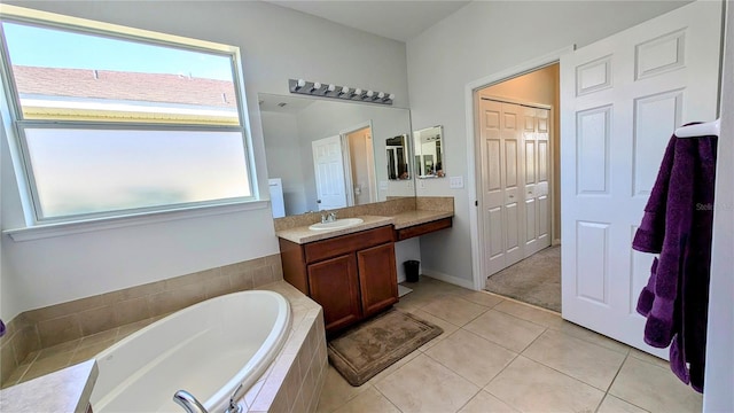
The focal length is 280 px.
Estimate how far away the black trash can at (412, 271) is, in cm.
329.1
